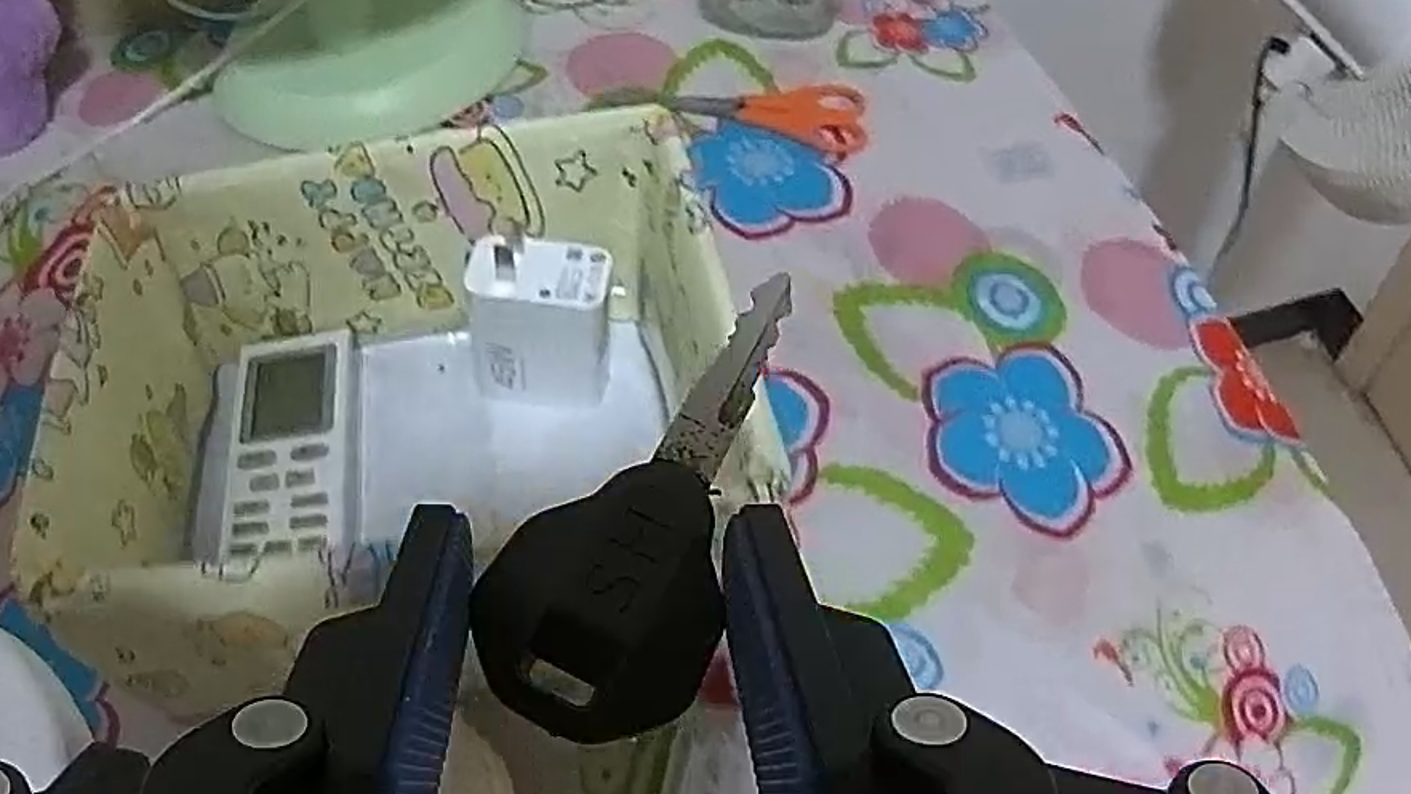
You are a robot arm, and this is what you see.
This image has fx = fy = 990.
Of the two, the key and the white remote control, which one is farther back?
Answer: the white remote control
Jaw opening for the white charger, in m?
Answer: 0.047 meters
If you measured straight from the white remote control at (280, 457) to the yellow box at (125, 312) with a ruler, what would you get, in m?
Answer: 0.071 meters
